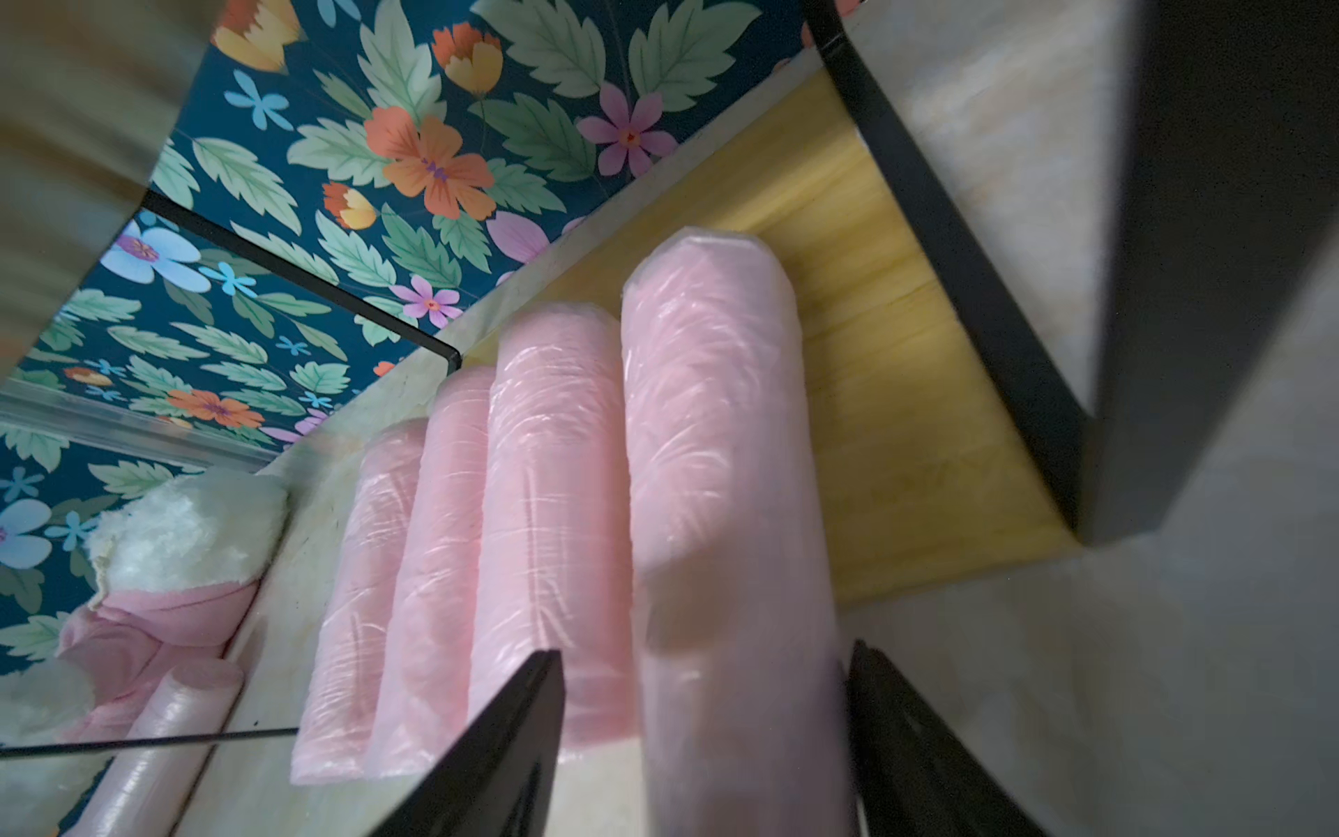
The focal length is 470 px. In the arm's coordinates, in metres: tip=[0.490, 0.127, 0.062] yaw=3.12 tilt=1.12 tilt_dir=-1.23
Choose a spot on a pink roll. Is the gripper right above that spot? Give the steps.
Pink roll: at (715, 434)
Going straight down, the gripper lands at: (694, 675)
Gap right in the picture ~ 0.015 m
Gap up in the picture ~ 0.041 m
Picture right, in the arm's axes = (cos(yaw), sin(yaw)) = (cos(3.12), sin(3.12)) = (-1.000, 0.022)
Picture up, in the arm's axes = (-sin(yaw), cos(yaw)) = (-0.022, -1.000)
Move = gap right * picture right + gap up * picture up = 0.015 * (-1.000, 0.022) + 0.041 * (-0.022, -1.000) = (-0.016, -0.041) m
Goal = tip + move = (0.490, 0.127) + (-0.016, -0.041) = (0.474, 0.086) m
Distance to move = sqrt((-0.016)**2 + (-0.041)**2) = 0.044 m
Lined up (within 0.02 m)? 0.044 >= 0.02, so no
